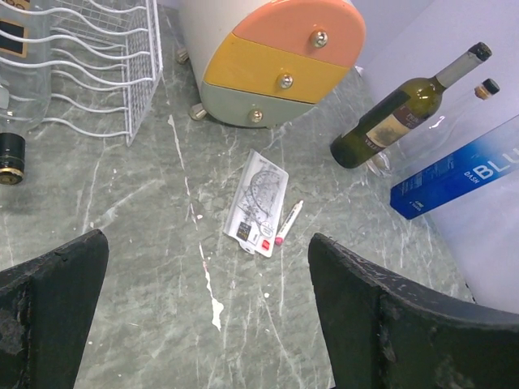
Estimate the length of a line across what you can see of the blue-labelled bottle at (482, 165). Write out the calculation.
Physical size ≈ 7.5 cm
Edges: (471, 142), (490, 181)
Apparent size = sqrt((490 - 471)^2 + (181 - 142)^2) = 43 px
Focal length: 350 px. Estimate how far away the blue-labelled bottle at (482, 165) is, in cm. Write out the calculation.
Distance from the camera = focal length * physical size / apparent size = 350 * 7.5 / 43 = 61.0 cm
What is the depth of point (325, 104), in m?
0.79
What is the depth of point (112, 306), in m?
0.38
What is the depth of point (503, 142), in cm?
57.1
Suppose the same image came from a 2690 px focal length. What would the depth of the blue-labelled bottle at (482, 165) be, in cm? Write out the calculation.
Distance from the camera = focal length * physical size / apparent size = 2690 * 7.5 / 43 = 469.2 cm
